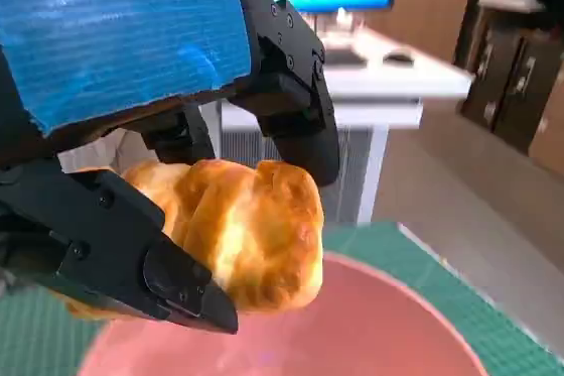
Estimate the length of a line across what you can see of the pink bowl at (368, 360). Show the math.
True size ≈ 19.1 cm
Opposite edges: (94, 343), (465, 343)
Size in pixels = 465 - 94 = 371 px
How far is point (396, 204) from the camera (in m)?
2.031
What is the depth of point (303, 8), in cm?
108.3
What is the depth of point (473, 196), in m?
2.137
